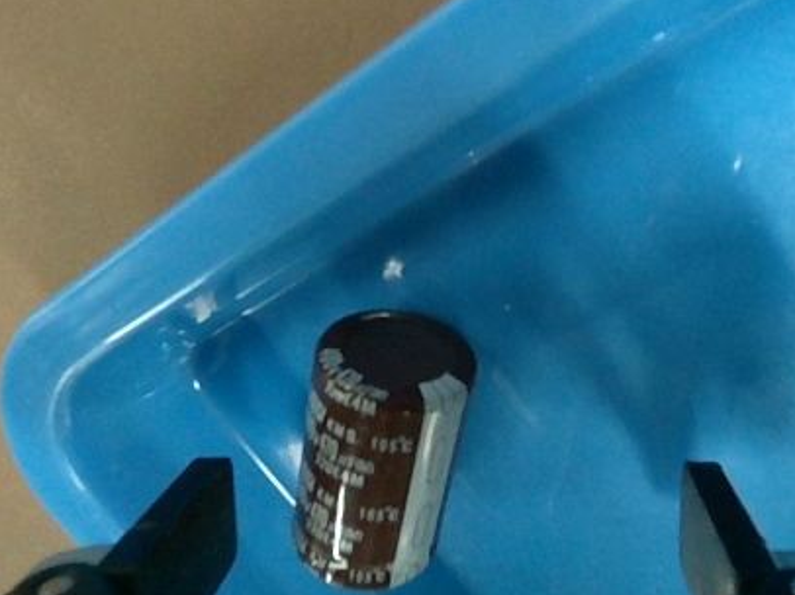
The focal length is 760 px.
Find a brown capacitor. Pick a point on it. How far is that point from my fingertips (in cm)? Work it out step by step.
Where the fingertips would meet: at (457, 502), depth: about 16.4 cm
Brown capacitor: at (382, 451), depth: about 12.9 cm
Forward = object depth - fingertip depth = 12.9 - 16.4 = -3.5 cm
Right of the fingertips: about -1.1 cm
Down from the fingertips: about -2.2 cm
Straight-line distance = sqrt(forward^2 + right^2 + down^2) = sqrt((-3.5)^2 + (-1.1)^2 + (-2.2)^2) = 4.3 cm
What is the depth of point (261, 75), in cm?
14.3
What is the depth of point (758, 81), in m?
0.123
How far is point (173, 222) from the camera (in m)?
0.121
